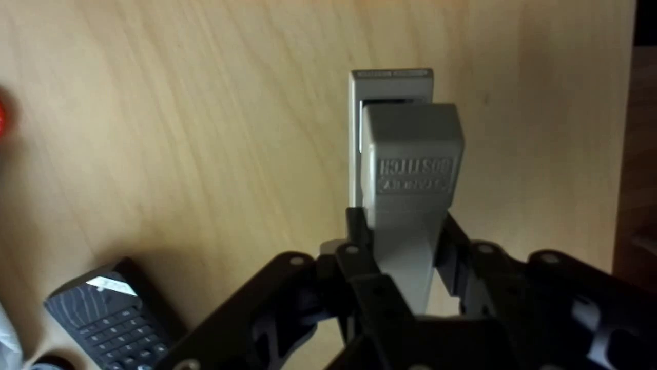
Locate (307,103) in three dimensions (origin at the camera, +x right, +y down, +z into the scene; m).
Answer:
(-0.013, -0.046, 0.207)

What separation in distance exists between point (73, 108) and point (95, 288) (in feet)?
0.33

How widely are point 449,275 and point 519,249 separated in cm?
12.5

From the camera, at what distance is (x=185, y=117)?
208mm

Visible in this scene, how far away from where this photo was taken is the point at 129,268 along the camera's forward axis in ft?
0.74

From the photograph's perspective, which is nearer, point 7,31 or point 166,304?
point 7,31

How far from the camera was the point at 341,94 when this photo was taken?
206 mm

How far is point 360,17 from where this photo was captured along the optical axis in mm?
193

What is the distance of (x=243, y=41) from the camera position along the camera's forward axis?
195 mm

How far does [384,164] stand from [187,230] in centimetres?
15.5

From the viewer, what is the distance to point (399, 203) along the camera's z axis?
0.443 feet

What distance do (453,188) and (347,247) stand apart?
0.04 metres

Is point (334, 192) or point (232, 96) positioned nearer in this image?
point (232, 96)

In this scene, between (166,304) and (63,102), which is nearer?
(63,102)

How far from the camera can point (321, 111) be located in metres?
0.21

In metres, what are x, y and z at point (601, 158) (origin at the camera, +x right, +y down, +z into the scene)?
(0.159, -0.017, 0.222)

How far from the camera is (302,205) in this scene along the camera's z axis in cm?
22.8

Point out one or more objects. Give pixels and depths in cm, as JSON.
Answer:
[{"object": "table", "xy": [216, 139], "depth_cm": 21.3}, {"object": "stapler", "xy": [408, 180], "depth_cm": 12.9}, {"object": "remote", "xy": [121, 329], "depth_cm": 22.5}]
